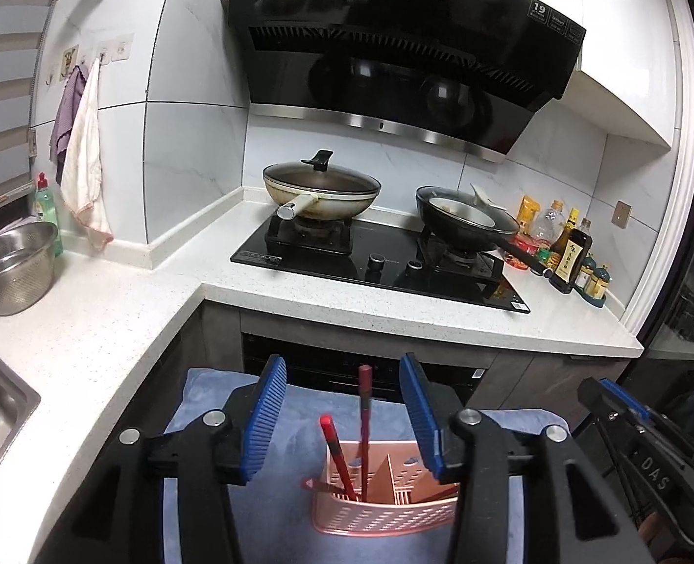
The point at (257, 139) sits 96.2 cm from the camera.
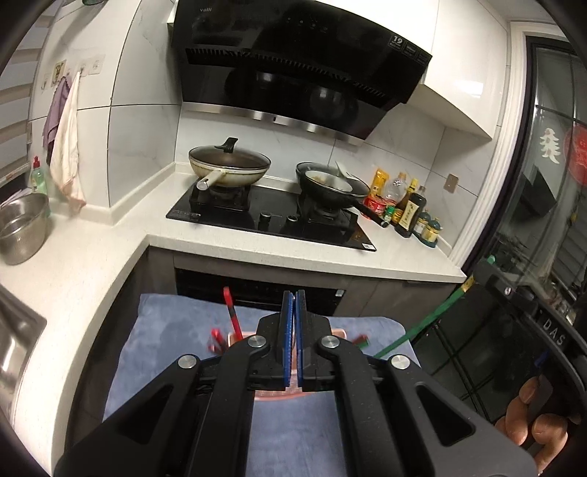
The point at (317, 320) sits 10.1 cm from the camera.
